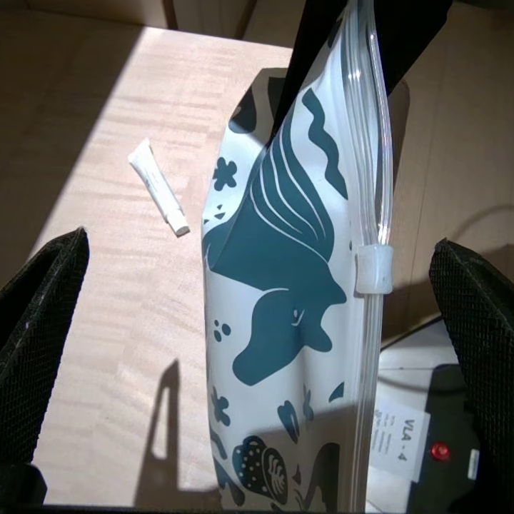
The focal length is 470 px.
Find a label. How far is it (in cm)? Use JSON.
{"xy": [404, 435], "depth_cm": 70.7}
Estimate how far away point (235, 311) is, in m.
0.153
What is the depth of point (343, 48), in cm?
12.2
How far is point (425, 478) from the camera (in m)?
0.685
